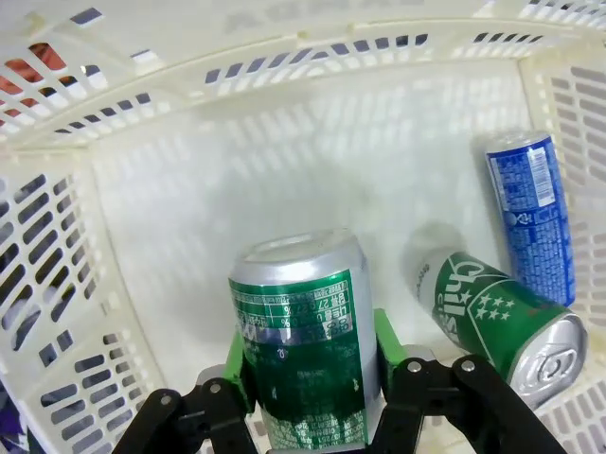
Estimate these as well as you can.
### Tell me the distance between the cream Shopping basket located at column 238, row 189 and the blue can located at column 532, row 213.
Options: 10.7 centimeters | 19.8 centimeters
19.8 centimeters

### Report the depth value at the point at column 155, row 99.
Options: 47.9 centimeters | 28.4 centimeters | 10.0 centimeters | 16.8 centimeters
16.8 centimeters

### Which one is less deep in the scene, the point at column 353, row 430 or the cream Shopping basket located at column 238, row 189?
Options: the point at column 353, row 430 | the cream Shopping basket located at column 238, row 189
the point at column 353, row 430

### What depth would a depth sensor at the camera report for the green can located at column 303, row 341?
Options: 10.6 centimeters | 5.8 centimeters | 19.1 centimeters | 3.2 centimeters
10.6 centimeters

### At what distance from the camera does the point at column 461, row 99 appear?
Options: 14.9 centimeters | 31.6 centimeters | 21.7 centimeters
21.7 centimeters

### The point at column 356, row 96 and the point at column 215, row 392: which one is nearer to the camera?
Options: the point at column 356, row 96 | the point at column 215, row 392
the point at column 215, row 392

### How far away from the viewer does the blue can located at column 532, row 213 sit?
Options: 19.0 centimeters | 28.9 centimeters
19.0 centimeters

